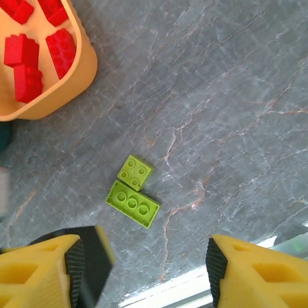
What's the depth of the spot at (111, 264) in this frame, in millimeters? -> 199mm
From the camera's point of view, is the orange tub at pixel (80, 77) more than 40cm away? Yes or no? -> no
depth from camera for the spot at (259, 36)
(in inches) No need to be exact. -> 11in
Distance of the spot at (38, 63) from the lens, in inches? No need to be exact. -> 14in
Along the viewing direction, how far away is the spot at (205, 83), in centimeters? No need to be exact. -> 30cm
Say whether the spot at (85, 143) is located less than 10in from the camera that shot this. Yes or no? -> no
